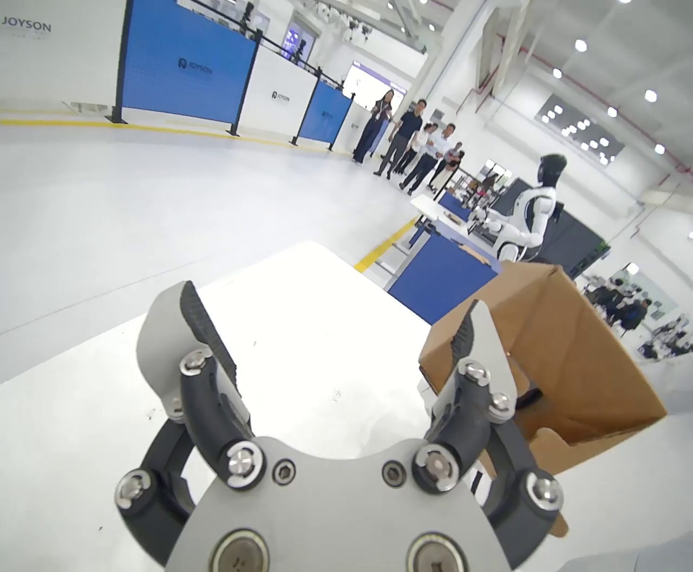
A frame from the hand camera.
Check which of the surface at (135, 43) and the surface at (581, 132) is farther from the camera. The surface at (581, 132).
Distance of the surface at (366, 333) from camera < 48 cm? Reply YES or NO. NO.
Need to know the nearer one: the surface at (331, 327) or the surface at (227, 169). The surface at (331, 327).
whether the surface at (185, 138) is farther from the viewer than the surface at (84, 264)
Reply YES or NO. YES.
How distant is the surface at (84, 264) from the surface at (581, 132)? 862 cm.
